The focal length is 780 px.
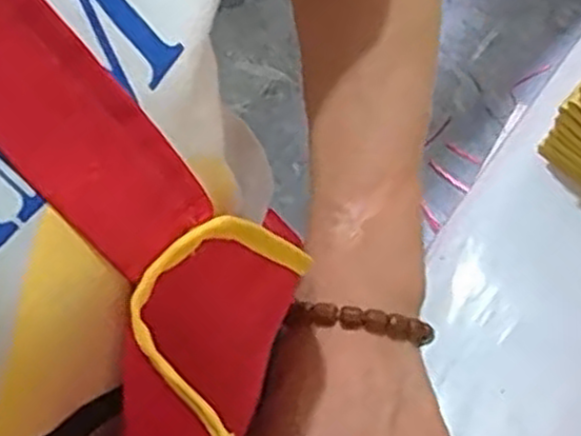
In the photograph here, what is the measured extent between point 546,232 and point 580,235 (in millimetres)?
19

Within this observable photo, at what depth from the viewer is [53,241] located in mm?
158

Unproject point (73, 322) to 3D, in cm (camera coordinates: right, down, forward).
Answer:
(-4.4, 2.1, 16.7)

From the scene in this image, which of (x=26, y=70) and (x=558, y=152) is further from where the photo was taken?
(x=558, y=152)

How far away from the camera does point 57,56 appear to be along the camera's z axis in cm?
14.7

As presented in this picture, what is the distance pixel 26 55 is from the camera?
0.15 m

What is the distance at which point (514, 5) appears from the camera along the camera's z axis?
5.206ft

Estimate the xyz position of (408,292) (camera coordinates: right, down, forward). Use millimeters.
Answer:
(48, 29, 311)

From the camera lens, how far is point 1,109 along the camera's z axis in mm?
150

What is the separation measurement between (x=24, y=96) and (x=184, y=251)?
0.05 m

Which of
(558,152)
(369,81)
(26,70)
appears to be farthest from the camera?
(558,152)

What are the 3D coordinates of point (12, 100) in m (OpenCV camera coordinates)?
(-0.051, -0.022, 0.149)

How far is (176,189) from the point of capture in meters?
0.17

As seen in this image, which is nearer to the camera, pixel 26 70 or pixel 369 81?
pixel 26 70

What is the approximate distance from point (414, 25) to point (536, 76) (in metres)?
1.23

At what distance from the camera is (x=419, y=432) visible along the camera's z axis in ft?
0.95

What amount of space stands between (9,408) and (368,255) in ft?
0.56

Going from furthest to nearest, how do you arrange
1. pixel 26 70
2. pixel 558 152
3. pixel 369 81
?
pixel 558 152, pixel 369 81, pixel 26 70

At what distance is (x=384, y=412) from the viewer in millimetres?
289

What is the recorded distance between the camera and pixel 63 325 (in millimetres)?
165

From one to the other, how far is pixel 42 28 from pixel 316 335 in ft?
0.61

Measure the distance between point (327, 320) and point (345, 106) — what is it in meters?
0.09
